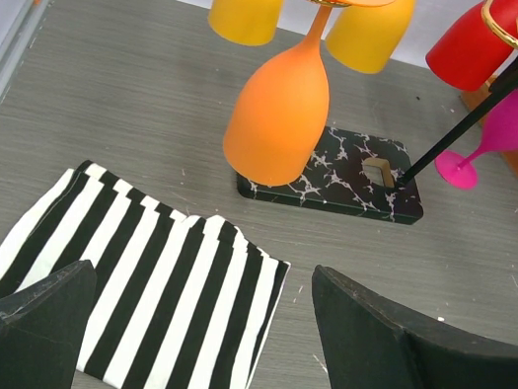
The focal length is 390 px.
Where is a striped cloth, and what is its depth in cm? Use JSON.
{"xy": [186, 296], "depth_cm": 40.9}
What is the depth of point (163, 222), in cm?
44.3
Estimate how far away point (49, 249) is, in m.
0.400
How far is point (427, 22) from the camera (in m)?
0.691
